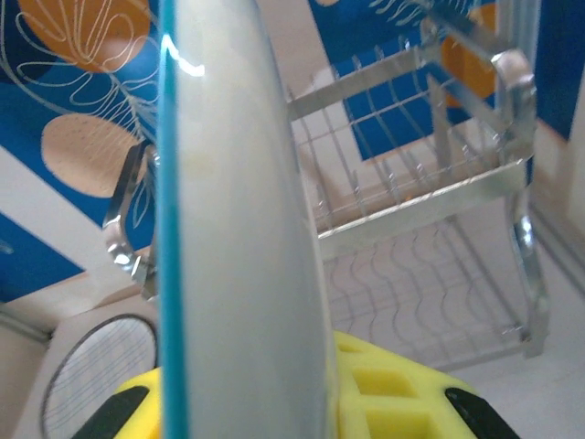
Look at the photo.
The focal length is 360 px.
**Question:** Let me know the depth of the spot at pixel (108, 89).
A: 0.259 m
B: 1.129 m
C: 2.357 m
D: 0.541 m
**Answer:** D

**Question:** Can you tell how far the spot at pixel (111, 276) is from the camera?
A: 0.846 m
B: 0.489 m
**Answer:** A

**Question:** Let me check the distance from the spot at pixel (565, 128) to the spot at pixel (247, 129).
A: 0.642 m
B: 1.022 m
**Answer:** A

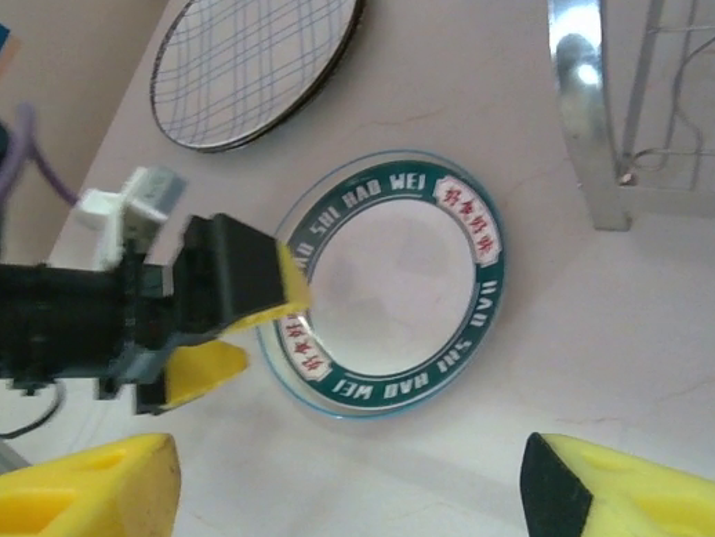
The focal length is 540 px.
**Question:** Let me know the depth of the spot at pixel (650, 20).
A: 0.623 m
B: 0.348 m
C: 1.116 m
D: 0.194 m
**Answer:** B

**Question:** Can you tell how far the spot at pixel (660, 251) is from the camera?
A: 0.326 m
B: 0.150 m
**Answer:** A

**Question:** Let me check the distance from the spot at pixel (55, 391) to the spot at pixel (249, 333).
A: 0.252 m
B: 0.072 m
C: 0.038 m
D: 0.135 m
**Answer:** A

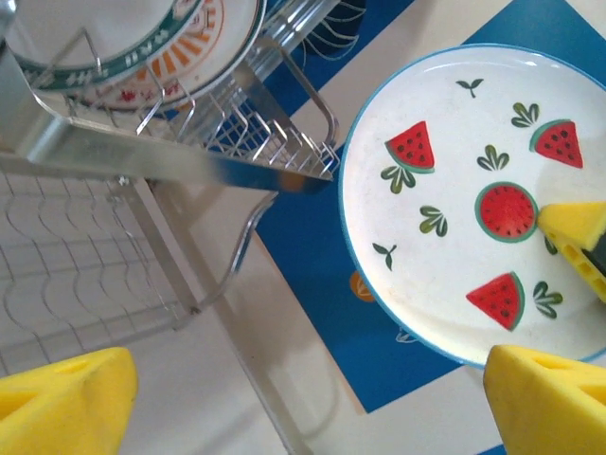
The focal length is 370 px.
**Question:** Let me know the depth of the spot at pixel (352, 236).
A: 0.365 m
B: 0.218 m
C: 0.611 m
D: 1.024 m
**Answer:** B

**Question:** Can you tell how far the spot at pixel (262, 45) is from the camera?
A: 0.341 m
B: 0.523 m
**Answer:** B

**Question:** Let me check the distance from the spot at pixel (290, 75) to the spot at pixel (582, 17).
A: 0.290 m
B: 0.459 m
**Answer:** B

